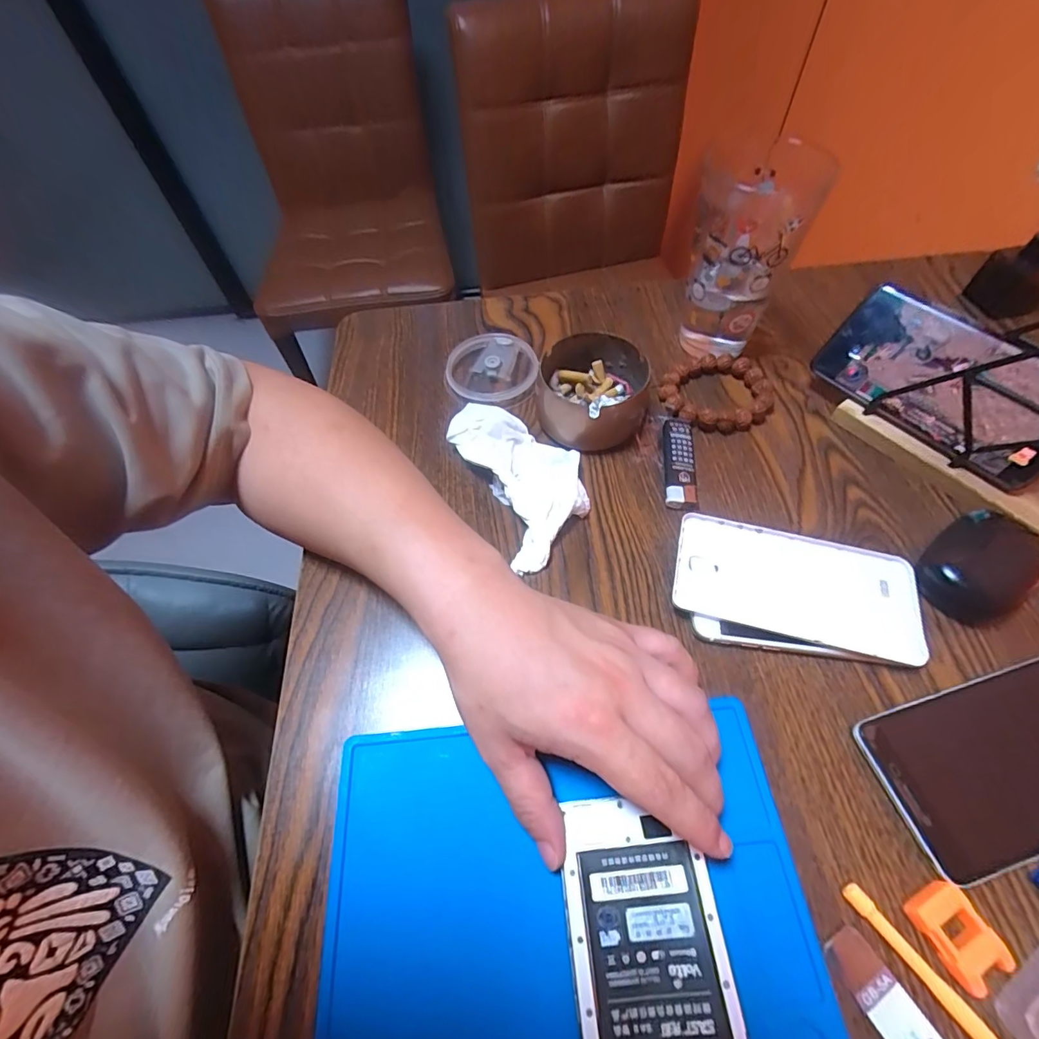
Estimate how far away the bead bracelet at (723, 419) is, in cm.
39.8
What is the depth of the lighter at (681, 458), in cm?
36.8
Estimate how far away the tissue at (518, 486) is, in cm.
35.9
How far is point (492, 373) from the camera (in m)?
0.417
